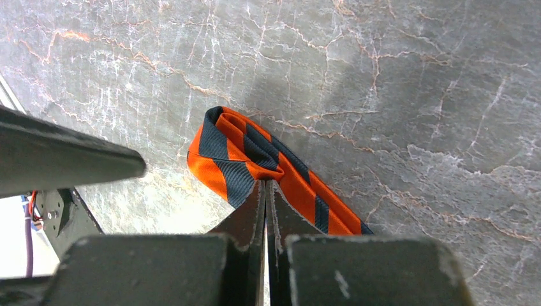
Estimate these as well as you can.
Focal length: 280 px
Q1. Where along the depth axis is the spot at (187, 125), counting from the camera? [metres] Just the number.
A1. 0.196

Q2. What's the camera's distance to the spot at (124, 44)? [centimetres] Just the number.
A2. 23.0

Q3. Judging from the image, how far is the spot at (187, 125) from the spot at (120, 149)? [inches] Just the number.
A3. 3.6

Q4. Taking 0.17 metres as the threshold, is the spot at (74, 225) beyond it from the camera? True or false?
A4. True.

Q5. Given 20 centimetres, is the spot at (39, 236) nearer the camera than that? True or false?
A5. False.

